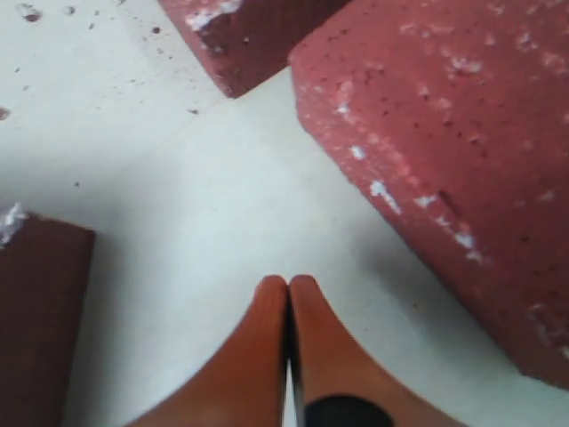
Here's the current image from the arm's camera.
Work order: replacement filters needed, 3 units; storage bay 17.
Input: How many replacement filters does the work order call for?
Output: The work order calls for 3 units.
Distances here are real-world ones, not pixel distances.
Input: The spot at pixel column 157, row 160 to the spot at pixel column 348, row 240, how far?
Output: 8.3 cm
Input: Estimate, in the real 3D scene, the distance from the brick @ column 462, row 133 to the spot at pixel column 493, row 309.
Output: 5.1 cm
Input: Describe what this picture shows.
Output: A close view of a pale surface with scattered crumbs, where three worn reddish blocks lie around the orange-red fingers of a gripper.
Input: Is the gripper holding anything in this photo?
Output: No, the gripper isn't holding anything.
